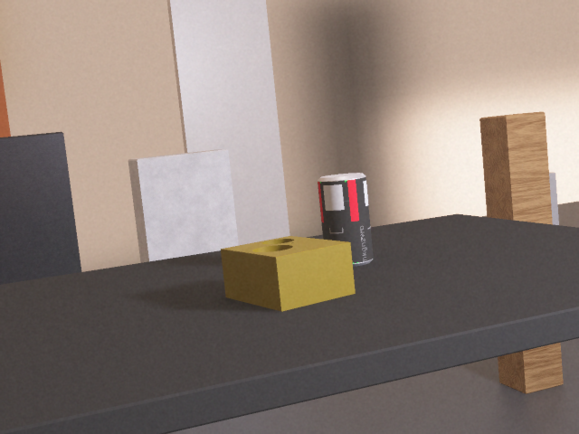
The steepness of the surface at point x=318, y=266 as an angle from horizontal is 90°.
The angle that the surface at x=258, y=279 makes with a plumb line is 0°.
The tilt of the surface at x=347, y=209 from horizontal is 90°.
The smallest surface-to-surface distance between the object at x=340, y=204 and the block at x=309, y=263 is 0.090 m.
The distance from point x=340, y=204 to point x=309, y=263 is 0.210 m.
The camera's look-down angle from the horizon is 6°.
